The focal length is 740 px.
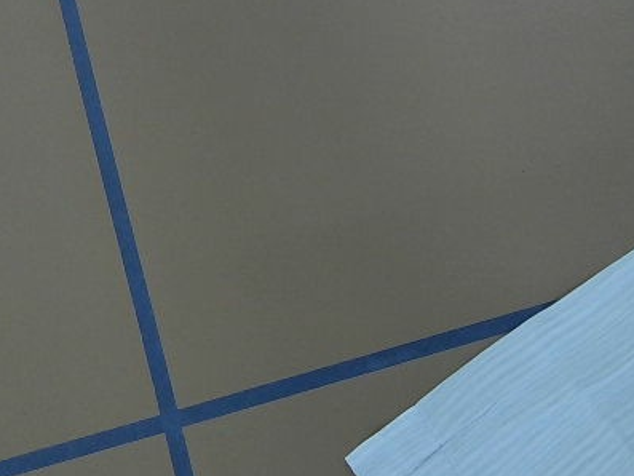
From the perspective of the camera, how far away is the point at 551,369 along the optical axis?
0.425 m

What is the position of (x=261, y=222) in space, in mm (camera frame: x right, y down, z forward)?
(-33, -9, 436)

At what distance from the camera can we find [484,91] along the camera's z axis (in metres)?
0.450

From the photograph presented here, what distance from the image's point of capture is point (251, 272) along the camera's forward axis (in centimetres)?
43.1

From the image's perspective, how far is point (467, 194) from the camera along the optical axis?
44.1 cm

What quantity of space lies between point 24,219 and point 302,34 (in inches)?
7.90

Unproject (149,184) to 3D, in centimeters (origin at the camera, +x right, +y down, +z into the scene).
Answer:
(-10.0, -3.2, 43.8)

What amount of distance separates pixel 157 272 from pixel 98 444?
10.1cm

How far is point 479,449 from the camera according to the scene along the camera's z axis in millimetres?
419

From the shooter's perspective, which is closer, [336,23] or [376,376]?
[376,376]

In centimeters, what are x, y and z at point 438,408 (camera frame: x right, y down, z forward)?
(6.8, 9.5, 42.2)

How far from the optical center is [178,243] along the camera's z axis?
43.3 cm

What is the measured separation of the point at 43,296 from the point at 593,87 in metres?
0.349

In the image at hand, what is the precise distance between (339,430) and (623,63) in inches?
10.94

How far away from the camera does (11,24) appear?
450 millimetres

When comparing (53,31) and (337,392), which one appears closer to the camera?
(337,392)

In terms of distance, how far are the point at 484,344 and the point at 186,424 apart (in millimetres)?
175

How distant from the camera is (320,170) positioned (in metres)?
0.441

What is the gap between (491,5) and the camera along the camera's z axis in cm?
45.8

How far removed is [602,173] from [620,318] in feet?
0.280

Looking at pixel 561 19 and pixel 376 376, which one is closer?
pixel 376 376
